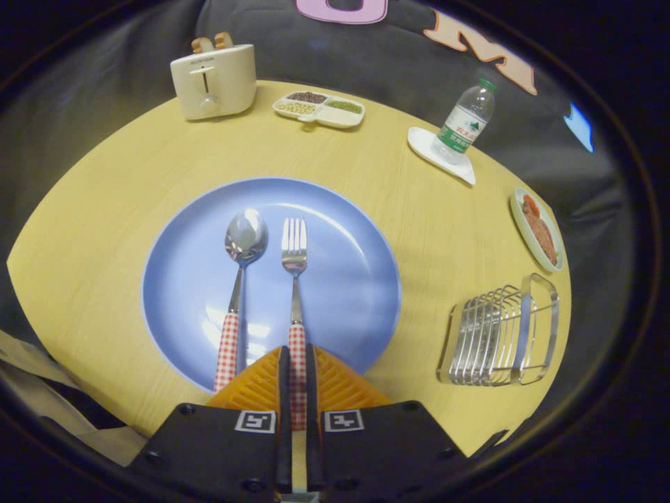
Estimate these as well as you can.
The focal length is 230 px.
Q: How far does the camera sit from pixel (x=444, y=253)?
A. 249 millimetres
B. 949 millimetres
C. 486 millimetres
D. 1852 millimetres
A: A
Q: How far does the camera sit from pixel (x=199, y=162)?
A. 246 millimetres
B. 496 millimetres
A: A
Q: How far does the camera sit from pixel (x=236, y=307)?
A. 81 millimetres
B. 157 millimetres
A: B
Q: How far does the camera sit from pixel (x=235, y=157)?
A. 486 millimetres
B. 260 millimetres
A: B
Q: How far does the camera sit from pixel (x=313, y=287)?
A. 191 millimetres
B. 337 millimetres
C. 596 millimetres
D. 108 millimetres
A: A
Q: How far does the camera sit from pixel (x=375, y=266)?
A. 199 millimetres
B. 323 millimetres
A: A
